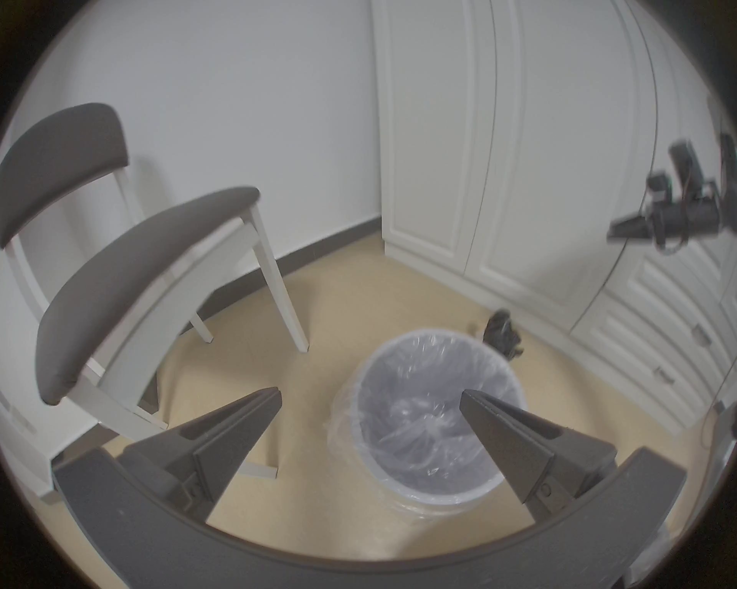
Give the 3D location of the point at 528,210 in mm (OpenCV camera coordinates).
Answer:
(413, -218, 399)

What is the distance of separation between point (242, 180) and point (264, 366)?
1.977 feet

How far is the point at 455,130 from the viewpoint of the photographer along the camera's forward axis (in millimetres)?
419

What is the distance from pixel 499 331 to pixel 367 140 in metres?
0.92

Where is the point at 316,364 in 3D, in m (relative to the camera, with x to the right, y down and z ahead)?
(-0.144, 0.190, 0.518)

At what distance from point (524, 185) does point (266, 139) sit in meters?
0.79

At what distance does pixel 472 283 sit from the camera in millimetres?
654

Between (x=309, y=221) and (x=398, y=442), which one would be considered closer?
(x=398, y=442)

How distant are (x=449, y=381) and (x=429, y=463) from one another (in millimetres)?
137

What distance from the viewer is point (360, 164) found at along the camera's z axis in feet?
2.67

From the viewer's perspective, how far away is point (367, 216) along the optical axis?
100.6 cm

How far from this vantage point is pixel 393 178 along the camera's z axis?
664 mm

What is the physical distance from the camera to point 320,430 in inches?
15.21

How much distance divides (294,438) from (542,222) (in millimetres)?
793

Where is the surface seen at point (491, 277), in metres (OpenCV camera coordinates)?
(0.395, -0.056, 0.573)

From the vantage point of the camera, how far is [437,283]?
767 millimetres

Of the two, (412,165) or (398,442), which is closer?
(398,442)

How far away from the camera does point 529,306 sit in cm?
51.0

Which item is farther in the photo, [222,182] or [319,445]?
[222,182]

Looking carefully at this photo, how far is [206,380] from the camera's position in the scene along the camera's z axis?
45.8 centimetres

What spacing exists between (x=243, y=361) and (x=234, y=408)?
1.907 feet

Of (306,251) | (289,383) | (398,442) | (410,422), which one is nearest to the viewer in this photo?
(398,442)

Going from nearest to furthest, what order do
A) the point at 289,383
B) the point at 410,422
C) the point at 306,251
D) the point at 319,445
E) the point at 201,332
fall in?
1. the point at 410,422
2. the point at 319,445
3. the point at 289,383
4. the point at 201,332
5. the point at 306,251
